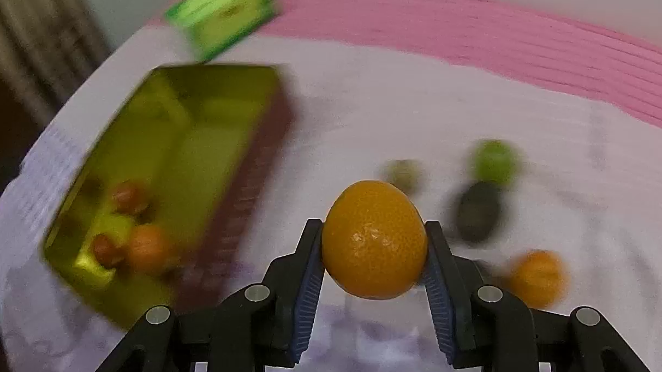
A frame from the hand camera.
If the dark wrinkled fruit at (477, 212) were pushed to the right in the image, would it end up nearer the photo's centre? No.
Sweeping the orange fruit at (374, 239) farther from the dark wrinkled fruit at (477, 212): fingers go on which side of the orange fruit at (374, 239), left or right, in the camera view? Right.
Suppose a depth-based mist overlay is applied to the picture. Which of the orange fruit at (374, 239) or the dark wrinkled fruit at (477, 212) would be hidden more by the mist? The dark wrinkled fruit.
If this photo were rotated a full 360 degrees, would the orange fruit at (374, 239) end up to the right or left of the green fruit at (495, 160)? Left.
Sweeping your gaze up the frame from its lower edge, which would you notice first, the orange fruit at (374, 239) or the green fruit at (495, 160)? The orange fruit.
